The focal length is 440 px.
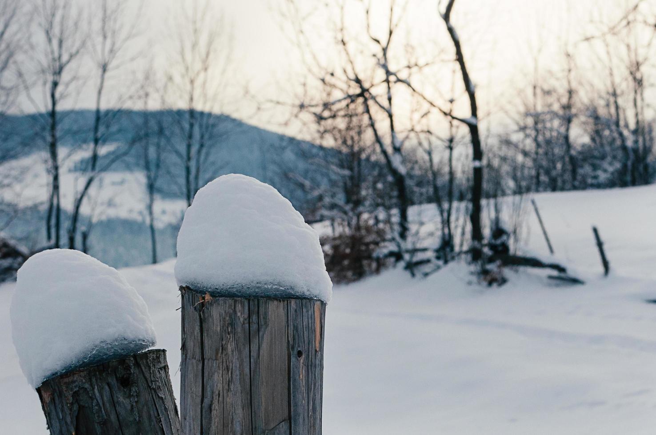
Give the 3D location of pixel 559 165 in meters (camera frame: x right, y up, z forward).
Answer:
(13.72, 3.10, 26.33)

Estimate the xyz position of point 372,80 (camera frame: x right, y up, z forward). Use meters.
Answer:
(1.21, 3.70, 11.98)

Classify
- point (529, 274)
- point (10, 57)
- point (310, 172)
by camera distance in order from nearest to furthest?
point (529, 274), point (10, 57), point (310, 172)

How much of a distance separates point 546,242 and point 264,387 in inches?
420

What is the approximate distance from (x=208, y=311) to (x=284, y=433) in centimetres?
36

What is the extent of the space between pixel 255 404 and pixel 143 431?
0.47 metres

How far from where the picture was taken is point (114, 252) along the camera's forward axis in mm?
30156

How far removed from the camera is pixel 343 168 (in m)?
13.2

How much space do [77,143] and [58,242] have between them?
12.4 feet

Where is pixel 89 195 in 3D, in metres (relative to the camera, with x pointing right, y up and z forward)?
(-9.96, 0.92, 18.52)

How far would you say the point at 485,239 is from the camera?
877 cm

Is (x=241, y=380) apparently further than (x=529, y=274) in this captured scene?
No

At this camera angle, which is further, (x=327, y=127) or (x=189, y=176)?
(x=189, y=176)

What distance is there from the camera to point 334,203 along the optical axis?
1168cm

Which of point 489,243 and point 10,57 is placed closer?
point 489,243

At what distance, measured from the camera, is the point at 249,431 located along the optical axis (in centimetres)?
108

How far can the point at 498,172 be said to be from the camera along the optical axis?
833 cm

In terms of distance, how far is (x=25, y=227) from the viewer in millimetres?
21000

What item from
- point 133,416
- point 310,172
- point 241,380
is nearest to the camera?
point 241,380

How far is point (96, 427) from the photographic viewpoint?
1261 mm

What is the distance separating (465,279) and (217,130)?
15.1 metres

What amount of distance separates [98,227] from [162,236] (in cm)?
381

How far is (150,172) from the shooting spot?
24234 mm
